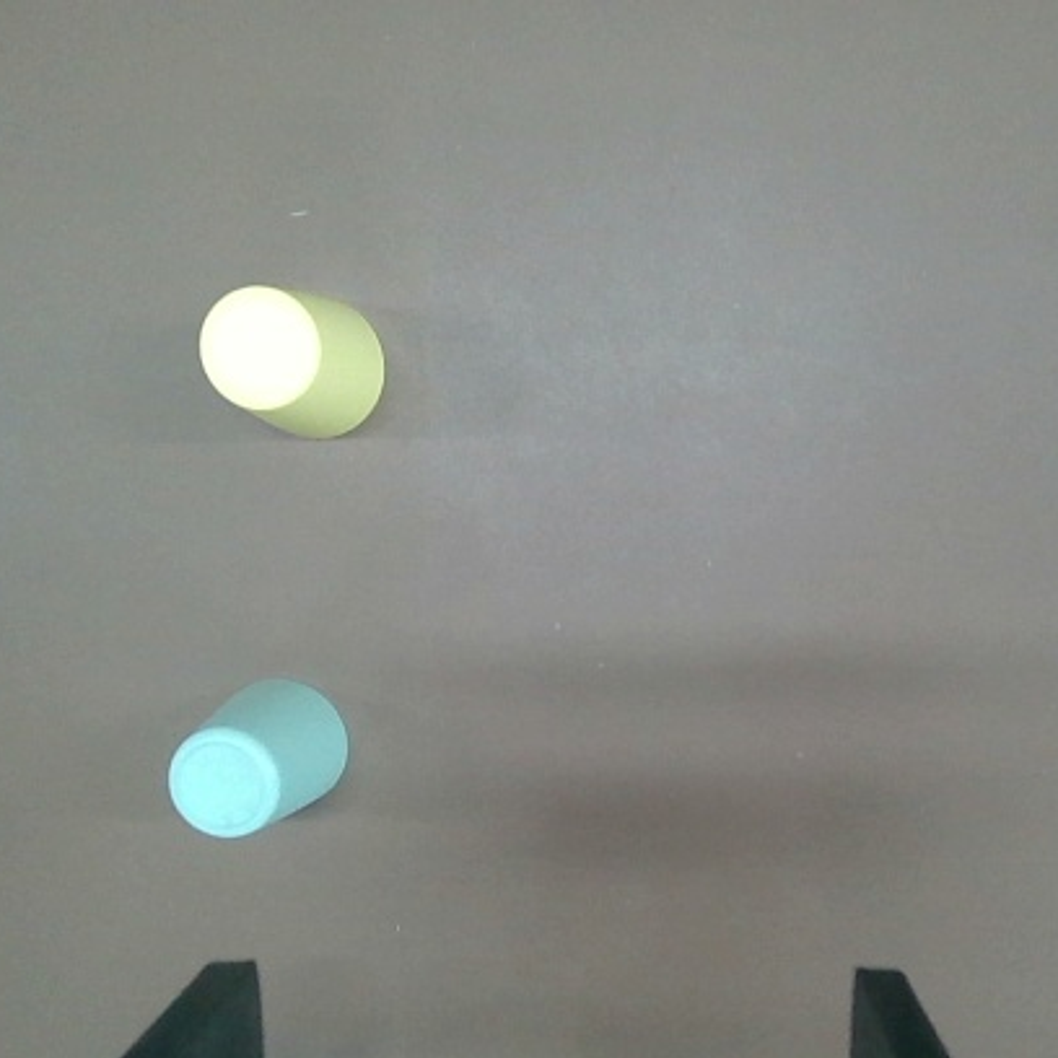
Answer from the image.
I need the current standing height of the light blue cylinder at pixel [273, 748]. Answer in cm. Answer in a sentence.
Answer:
As it sits, the light blue cylinder at pixel [273, 748] is 8.9 cm tall.
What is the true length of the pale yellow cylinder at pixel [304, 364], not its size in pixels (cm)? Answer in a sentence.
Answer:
The physical length of the pale yellow cylinder at pixel [304, 364] comes to roughly 9.8 cm.
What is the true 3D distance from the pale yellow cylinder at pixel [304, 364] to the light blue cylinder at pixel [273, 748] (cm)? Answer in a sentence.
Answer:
Between the pale yellow cylinder at pixel [304, 364] and the light blue cylinder at pixel [273, 748], the distance is 18.7 cm.
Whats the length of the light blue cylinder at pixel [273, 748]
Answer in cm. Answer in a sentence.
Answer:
The estimated length of the light blue cylinder at pixel [273, 748] is 9.8 cm.
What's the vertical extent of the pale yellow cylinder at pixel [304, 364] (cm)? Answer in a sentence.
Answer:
In this pose, the height of the pale yellow cylinder at pixel [304, 364] is 9.0 cm.
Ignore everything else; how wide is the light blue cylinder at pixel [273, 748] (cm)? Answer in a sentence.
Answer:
Width-wise, the light blue cylinder at pixel [273, 748] comes in at 6.9 cm.
